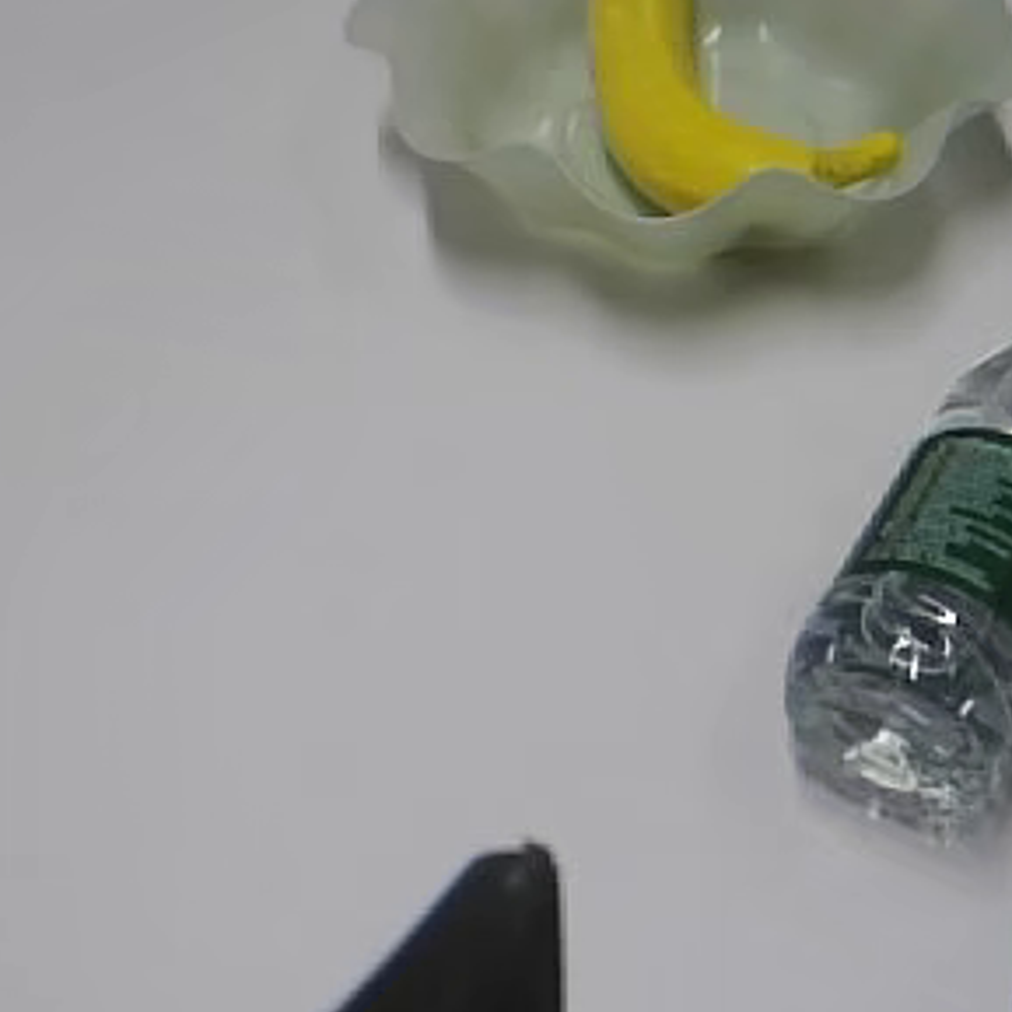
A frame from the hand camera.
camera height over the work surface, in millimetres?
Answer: 348
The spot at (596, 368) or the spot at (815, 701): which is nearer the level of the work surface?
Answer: spot at (596, 368)
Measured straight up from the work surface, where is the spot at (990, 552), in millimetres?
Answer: 54
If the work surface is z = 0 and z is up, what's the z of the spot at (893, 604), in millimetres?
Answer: 52
